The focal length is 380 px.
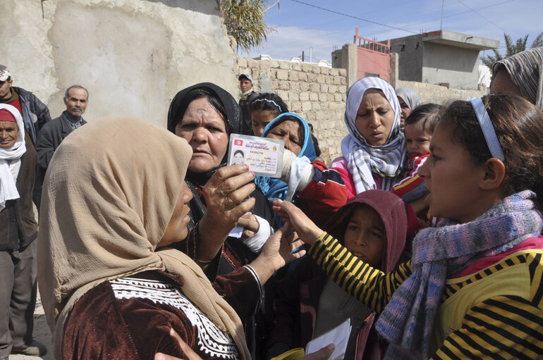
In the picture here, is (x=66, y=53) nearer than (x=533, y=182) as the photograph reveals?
No

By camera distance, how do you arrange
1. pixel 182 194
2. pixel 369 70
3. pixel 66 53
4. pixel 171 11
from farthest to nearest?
pixel 369 70 > pixel 171 11 > pixel 66 53 > pixel 182 194

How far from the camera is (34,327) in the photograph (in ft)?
14.4

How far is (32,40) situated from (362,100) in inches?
231

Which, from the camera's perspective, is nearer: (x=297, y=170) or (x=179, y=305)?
(x=179, y=305)

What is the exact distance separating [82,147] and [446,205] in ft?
4.19

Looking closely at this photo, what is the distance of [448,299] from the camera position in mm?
1236

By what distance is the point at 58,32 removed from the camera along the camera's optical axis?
6.41 meters

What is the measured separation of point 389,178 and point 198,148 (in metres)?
1.35

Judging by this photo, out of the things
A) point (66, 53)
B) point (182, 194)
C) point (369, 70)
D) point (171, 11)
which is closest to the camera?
point (182, 194)

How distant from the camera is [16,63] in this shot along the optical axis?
6.00 metres

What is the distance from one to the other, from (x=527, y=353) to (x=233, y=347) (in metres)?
0.98

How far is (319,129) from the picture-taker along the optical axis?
427 inches

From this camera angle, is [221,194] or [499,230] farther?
[221,194]

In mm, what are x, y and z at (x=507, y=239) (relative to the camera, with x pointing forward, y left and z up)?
(1143, -714, -181)

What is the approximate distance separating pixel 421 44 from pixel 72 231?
2886 centimetres

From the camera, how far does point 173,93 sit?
7.89 metres

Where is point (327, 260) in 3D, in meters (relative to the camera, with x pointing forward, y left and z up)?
(1.82, -0.27, -0.39)

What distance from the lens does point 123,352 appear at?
1.10 metres

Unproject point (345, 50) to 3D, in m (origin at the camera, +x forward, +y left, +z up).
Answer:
(11.93, -2.33, 4.10)

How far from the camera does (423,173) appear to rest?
1518 mm

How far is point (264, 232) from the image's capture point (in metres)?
2.11

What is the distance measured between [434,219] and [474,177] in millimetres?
929
